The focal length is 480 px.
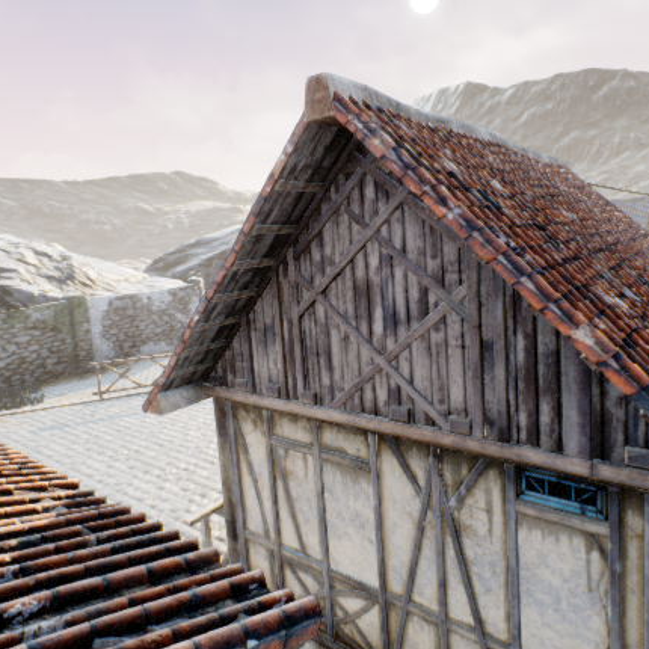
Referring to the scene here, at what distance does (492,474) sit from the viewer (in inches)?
168

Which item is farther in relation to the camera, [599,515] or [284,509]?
[284,509]

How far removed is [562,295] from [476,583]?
10.1 feet

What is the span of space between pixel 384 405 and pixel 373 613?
258 centimetres

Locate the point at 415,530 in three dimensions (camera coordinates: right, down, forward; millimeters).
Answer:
(925, 2020, 4897)

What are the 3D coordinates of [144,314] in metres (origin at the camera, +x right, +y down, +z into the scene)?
(-8.26, -0.56, 23.05)

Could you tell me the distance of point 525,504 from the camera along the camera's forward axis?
409 cm

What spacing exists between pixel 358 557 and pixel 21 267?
27333 millimetres

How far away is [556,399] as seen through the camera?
3.54 m

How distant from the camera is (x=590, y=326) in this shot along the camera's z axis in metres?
2.73

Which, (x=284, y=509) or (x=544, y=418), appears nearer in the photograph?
(x=544, y=418)

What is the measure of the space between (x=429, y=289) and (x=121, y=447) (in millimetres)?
11084

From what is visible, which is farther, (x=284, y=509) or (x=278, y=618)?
(x=284, y=509)

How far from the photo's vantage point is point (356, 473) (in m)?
5.29

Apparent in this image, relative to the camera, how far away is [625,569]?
3710 mm

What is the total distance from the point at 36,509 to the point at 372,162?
3557mm

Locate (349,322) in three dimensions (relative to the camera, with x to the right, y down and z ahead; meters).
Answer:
(0.25, -0.04, 4.64)

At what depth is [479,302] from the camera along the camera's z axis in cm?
376

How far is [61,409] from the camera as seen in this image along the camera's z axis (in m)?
16.3

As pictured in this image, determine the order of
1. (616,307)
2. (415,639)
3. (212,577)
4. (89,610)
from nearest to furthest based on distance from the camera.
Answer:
(89,610), (212,577), (616,307), (415,639)

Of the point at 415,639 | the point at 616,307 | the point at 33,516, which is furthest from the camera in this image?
the point at 415,639

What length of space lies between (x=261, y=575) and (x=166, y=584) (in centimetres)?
47

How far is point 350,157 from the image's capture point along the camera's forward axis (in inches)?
168
